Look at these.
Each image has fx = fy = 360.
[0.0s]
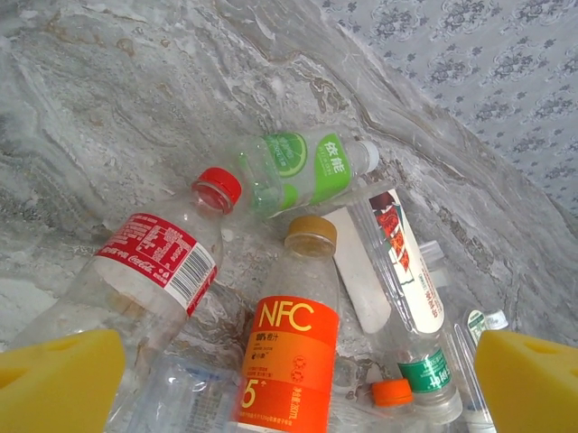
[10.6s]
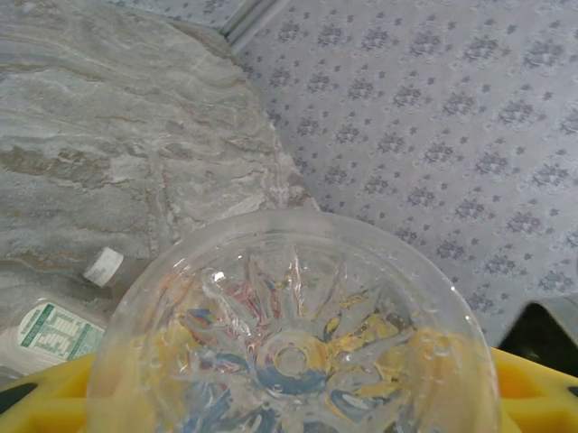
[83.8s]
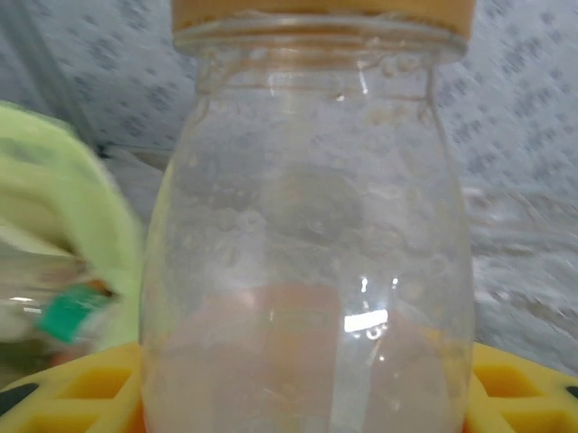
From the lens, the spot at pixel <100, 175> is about 7.9 inches away.
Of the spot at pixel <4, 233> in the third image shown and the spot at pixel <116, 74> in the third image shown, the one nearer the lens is the spot at pixel <4, 233> in the third image shown.
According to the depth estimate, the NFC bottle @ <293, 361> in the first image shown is 8.1 inches from the camera.
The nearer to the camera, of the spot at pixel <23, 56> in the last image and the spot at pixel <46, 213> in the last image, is the spot at pixel <46, 213> in the last image.
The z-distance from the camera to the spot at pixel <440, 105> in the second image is 23.6 inches.
